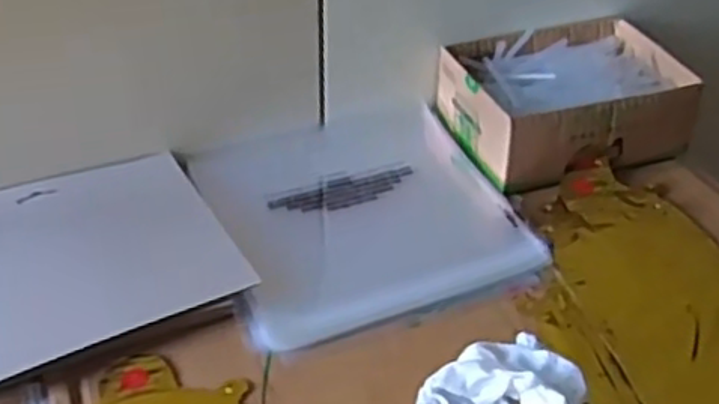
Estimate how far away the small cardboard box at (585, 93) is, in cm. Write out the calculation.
Endpoints: (445, 125), (700, 78)
Real size ~ 21.4 cm
Size in the image = sqrt((700 - 445)**2 + (125 - 78)**2) = 259 px
Focal length ~ 880 px
Depth = focal length * real size / size in the image = 880 * 21.4 / 259 = 72.7 cm
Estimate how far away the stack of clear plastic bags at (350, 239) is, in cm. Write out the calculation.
Endpoints: (251, 339), (546, 245)
Real size ~ 22.8 cm
Size in the image = sqrt((546 - 251)**2 + (339 - 245)**2) = 310 px
Depth = focal length * real size / size in the image = 880 * 22.8 / 310 = 64.7 cm
